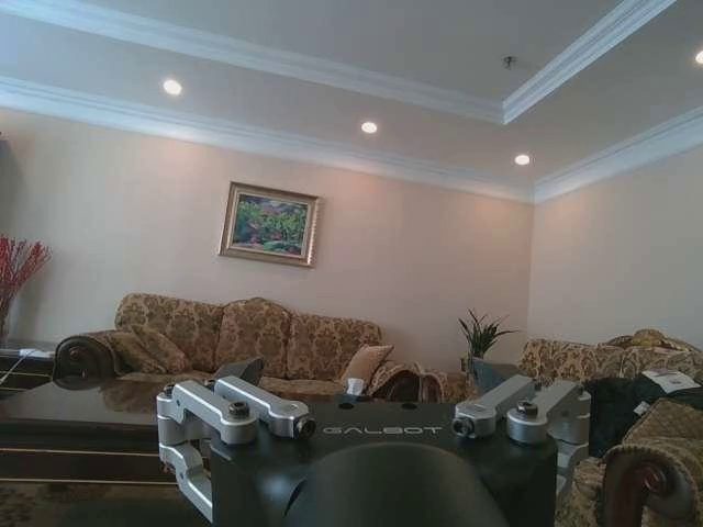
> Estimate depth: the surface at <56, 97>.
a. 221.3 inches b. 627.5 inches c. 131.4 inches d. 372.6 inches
c
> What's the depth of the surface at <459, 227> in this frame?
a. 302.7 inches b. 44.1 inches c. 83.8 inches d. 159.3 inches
d
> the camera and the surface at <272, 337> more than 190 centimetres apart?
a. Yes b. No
a
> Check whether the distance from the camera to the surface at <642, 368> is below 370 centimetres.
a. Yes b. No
a
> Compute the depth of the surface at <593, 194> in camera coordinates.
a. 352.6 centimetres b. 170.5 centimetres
a
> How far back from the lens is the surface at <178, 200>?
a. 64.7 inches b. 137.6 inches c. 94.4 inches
b
